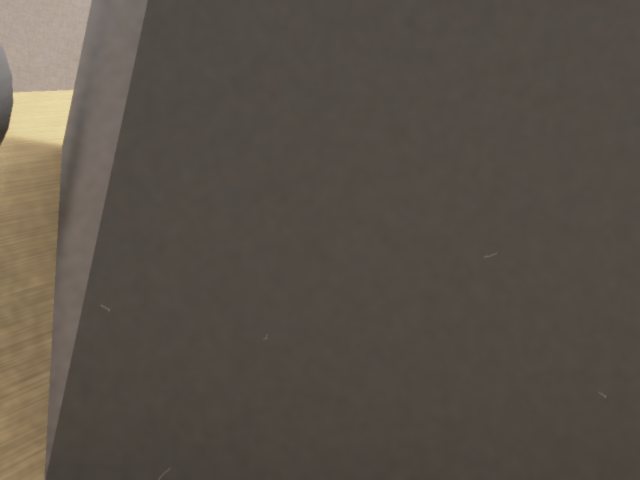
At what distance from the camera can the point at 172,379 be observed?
218mm

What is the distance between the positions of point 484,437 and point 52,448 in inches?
3.13

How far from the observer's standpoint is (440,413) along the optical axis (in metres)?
0.230

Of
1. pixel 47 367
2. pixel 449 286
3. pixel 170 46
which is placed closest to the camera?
pixel 170 46

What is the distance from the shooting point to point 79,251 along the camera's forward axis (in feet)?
0.820

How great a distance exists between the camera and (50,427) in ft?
0.764

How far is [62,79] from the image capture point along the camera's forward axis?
268.1cm

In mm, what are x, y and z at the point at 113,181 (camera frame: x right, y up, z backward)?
(-34, 10, -207)

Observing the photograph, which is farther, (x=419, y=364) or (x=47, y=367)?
(x=47, y=367)

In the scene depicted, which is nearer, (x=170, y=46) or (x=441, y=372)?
(x=170, y=46)

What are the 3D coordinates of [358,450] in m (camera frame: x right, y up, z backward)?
(0.007, -0.039, -0.229)

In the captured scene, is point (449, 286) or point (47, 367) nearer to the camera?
point (449, 286)

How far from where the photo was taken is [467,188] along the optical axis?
0.718 feet

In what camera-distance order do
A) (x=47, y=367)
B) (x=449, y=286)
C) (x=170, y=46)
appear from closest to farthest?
(x=170, y=46)
(x=449, y=286)
(x=47, y=367)

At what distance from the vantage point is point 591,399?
0.772 feet

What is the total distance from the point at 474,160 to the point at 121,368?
0.072 meters

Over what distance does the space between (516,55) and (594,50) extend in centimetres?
1.4

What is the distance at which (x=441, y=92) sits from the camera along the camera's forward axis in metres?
0.213

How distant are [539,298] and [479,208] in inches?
0.84

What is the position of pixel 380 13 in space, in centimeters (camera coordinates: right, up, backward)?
(1.0, 3.8, -20.7)

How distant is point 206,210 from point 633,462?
0.098 metres

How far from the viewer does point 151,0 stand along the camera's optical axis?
0.200 meters

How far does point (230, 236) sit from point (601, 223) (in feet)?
0.222
